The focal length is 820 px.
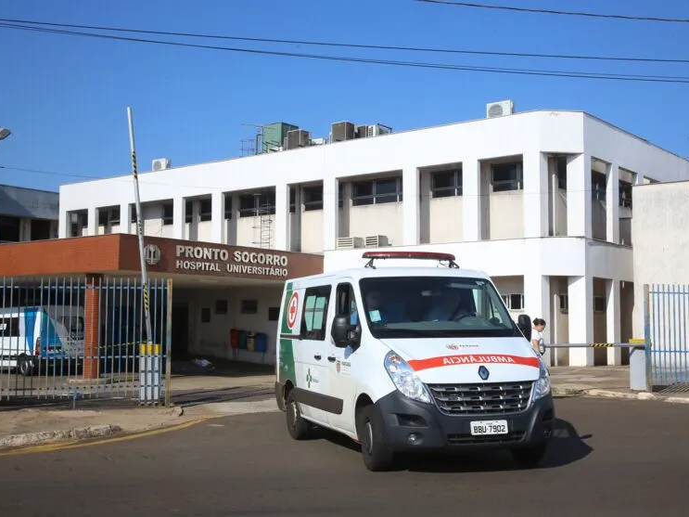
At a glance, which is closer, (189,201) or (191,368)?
(191,368)

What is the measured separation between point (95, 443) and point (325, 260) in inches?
793

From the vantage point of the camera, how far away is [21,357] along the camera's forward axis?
2370cm

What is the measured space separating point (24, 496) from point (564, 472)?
5391 mm

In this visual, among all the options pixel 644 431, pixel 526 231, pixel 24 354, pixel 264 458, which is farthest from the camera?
pixel 526 231

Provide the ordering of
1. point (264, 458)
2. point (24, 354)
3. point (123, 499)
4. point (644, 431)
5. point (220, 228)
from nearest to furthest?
point (123, 499) < point (264, 458) < point (644, 431) < point (24, 354) < point (220, 228)

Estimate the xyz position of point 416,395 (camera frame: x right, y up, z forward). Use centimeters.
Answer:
(71, -136, 806)

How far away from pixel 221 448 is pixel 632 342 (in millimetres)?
10571

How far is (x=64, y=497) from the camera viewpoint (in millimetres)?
7641

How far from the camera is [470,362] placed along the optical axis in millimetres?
8208

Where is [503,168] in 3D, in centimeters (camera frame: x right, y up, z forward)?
(564, 320, 2897)

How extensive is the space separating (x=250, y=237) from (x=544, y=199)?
522 inches

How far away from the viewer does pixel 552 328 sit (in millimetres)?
27313

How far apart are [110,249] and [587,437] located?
15009 millimetres

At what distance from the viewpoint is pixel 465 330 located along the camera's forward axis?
892cm

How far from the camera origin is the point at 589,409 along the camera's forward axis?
14.9m

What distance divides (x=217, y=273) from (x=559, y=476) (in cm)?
1894

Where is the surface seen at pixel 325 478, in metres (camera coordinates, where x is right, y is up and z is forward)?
(-0.19, -2.27, 8.44)

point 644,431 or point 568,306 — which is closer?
point 644,431

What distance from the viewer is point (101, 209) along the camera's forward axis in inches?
1598

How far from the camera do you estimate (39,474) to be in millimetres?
8898

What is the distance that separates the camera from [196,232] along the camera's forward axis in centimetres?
3706
